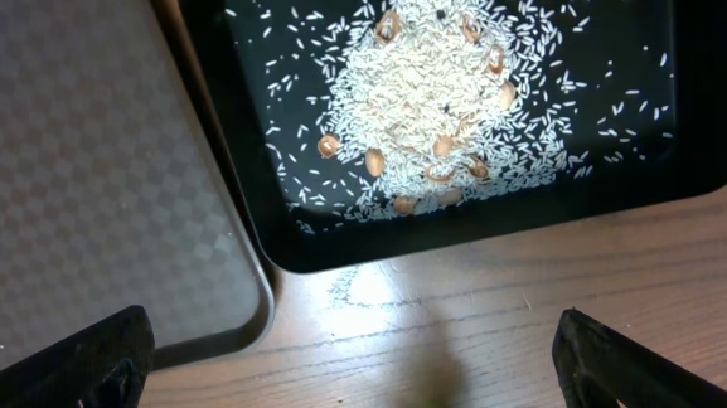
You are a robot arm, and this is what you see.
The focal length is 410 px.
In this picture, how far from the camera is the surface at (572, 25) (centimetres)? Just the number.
23.3
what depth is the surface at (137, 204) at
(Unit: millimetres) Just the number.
283
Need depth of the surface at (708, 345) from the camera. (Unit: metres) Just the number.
0.304
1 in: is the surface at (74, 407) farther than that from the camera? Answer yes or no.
Yes
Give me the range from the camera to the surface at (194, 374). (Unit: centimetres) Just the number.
33.4
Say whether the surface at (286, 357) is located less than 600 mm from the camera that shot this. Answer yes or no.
Yes
